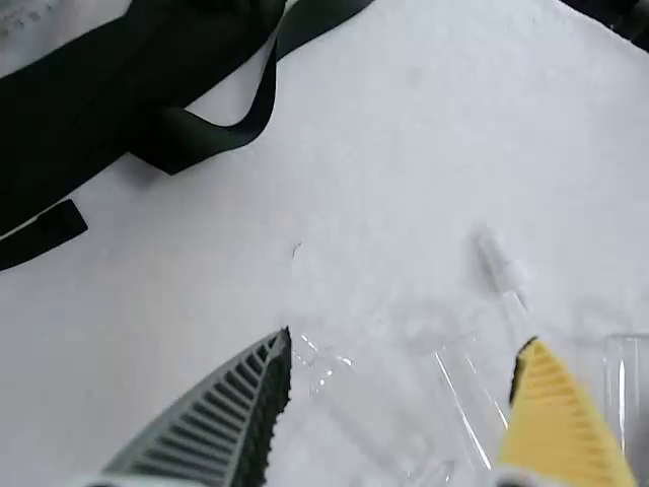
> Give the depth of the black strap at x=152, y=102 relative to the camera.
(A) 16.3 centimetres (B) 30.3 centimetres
B
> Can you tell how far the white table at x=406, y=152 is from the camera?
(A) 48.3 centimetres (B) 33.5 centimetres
B
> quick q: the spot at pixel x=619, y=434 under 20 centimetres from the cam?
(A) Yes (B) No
B
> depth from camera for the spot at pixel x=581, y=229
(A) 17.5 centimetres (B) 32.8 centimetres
B
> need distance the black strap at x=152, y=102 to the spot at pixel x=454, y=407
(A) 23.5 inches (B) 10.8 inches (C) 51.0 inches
B
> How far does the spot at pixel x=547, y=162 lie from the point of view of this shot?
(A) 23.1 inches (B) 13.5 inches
B
